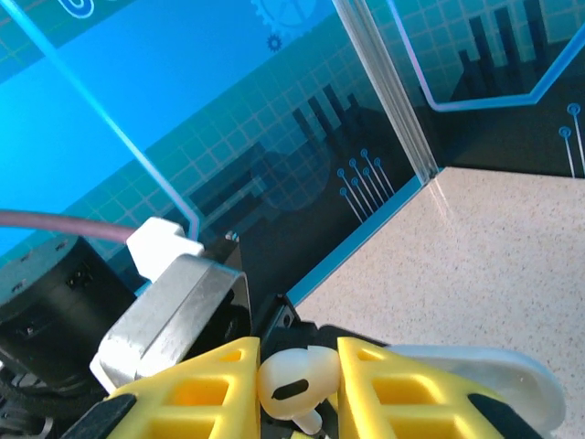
Question: From where the camera is, is pixel (417, 164) the more distant one compared to the case lid near (498, 375)?
Answer: Yes

Question: camera to pixel (466, 339) distance pls
Give it in millimetres.
Answer: 475 mm

Question: Which one is farther, camera-wise: pixel (308, 302) or pixel (455, 262)?
Answer: Pixel (308, 302)

Question: Is the camera more than 1000 mm away from pixel (140, 169)?
Answer: No

